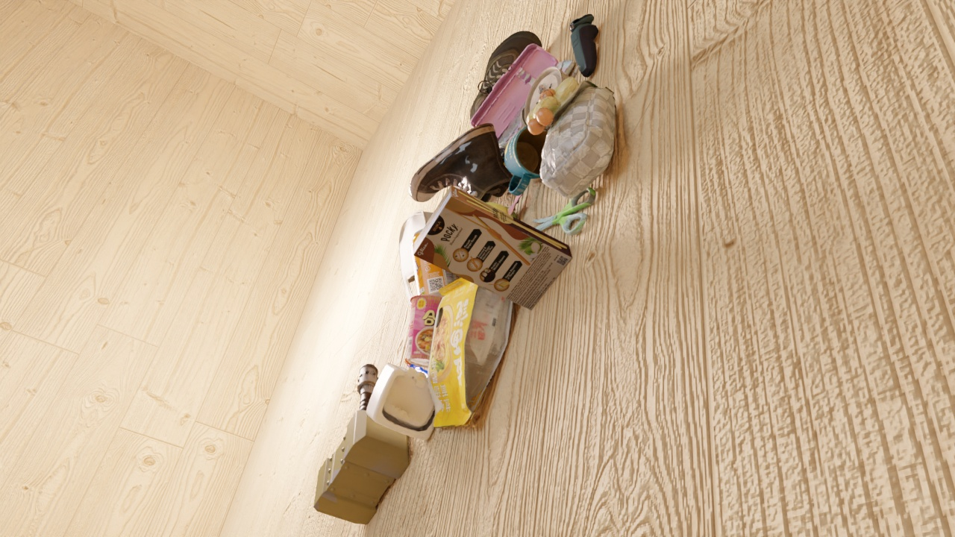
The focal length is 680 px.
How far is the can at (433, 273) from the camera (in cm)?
125.8
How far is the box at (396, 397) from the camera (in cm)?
109.3
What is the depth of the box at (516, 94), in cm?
129.3
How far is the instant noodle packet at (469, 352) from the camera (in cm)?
103.0
